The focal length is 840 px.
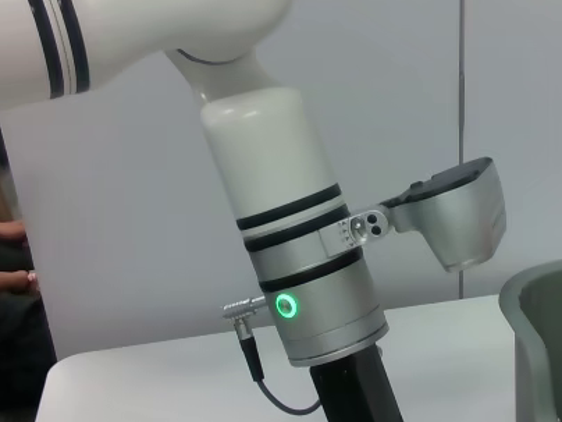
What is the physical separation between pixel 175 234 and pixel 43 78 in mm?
431

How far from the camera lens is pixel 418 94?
2.470 ft

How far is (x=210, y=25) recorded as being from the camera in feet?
1.252

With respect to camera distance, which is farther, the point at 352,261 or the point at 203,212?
the point at 203,212

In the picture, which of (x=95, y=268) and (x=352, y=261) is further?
(x=95, y=268)

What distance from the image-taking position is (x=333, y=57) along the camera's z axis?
0.736 metres

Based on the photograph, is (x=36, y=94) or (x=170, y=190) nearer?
(x=36, y=94)

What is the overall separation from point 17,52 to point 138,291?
0.474m

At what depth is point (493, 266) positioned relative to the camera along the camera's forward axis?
82.8cm

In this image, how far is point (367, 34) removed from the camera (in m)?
0.730

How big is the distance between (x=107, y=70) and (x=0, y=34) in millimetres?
46

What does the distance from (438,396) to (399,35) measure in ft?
1.014

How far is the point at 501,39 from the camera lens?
2.429 feet

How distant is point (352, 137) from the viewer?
764mm

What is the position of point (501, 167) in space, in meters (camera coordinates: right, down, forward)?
(0.209, -0.041, 0.787)

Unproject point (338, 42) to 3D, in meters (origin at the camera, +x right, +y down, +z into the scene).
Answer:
(0.050, -0.145, 0.731)

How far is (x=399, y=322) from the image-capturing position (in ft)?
2.517

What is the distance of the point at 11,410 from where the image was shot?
6.567 ft

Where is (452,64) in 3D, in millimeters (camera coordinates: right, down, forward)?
(152, -130, 745)

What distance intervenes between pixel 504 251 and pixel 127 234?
363 mm

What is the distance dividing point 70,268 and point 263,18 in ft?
1.532
